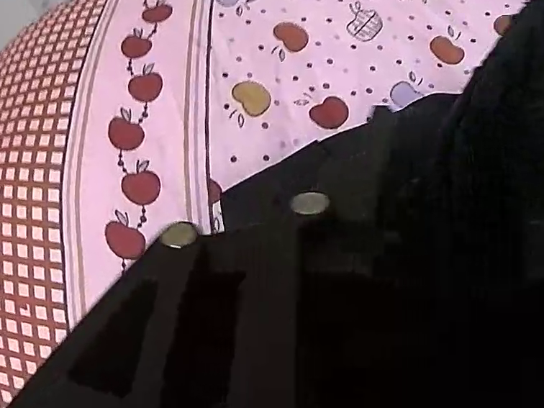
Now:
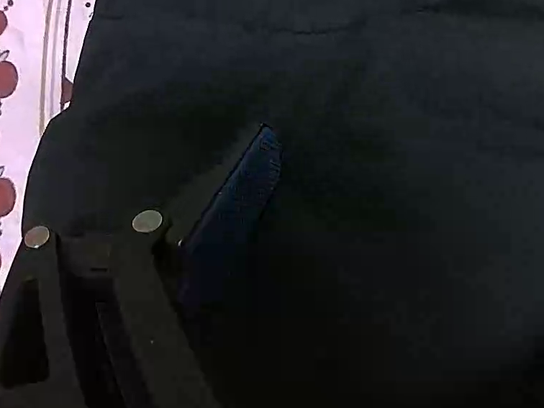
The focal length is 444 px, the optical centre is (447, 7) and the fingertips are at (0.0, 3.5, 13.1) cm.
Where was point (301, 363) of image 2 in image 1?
out of view
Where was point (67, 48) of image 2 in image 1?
[209, 151]
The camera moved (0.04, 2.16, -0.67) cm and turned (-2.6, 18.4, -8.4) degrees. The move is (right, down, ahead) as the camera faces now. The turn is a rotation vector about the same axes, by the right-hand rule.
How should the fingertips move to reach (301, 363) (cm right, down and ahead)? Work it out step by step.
In image 1: out of view, so can't triangulate
Depth ≈ 6.9 cm
Right of the camera ≈ -3.2 cm
Down from the camera ≈ 7.7 cm
Offset = (right, down, depth) - fingertips = (-3.2, 7.7, 6.9) - (0.0, 3.5, 13.1) = (-3.2, 4.2, -6.2) cm
Between the fingers? no
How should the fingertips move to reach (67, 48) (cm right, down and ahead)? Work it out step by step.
In image 1: (209, 151)
Lens distortion: too large to triangulate
Depth ≈ 13.9 cm
Right of the camera ≈ -16.5 cm
Down from the camera ≈ 1.8 cm
Offset = (right, down, depth) - fingertips = (-16.5, 1.8, 13.9) - (0.0, 3.5, 13.1) = (-16.5, -1.7, 0.8) cm
Between the fingers? no
